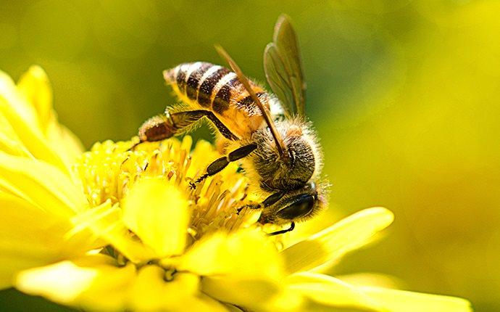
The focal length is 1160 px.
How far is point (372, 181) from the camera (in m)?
0.083
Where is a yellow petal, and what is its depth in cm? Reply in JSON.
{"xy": [336, 239], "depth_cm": 6.3}
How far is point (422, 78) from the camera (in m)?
0.084
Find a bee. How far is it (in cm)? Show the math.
Position in the image: (253, 126)
Edge pixels: (203, 63), (318, 209)
Apparent size = √((318 − 203)² + (209 − 63)²) = 186 px
Actual size ≈ 1.0 cm
Depth = focal length × actual size ÷ apparent size = 1160 × 1.0 ÷ 186 = 6.2 cm
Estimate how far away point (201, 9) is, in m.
0.083
